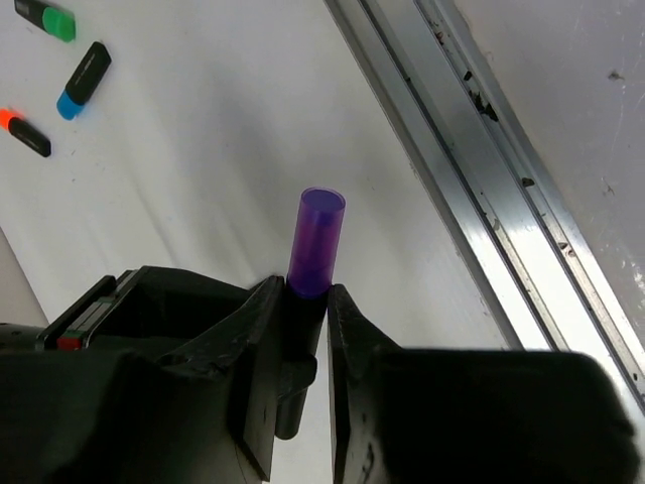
required jaw opening for the purple cap located at (x=320, y=211) (centimeters)	1.4
the purple cap located at (x=320, y=211) end-to-end length (centimeters)	3.8
far object the purple cap located at (x=320, y=211) vs the highlighter cap located at (x=68, y=108)	highlighter cap
the green-capped black marker camera depth (centimeters)	40.5
